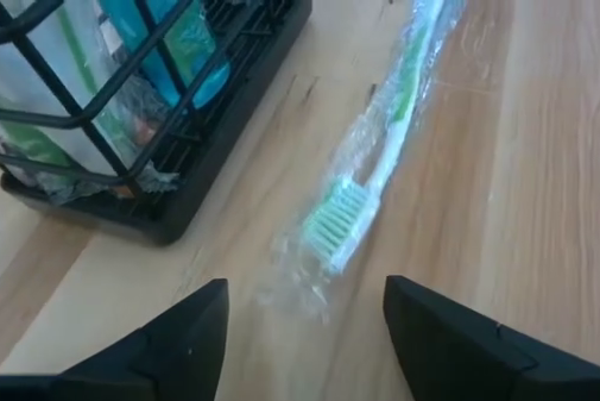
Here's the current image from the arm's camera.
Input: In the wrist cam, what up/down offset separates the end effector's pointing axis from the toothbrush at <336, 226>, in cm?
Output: 1.4 cm up
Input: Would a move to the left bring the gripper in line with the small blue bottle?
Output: yes
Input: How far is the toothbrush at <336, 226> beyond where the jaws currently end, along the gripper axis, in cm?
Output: approx. 1.1 cm
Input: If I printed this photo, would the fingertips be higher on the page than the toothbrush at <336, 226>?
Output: no
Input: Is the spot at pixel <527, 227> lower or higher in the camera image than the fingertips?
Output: higher
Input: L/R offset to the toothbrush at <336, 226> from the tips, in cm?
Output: 0.8 cm right
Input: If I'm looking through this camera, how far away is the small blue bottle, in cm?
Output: approx. 13.9 cm
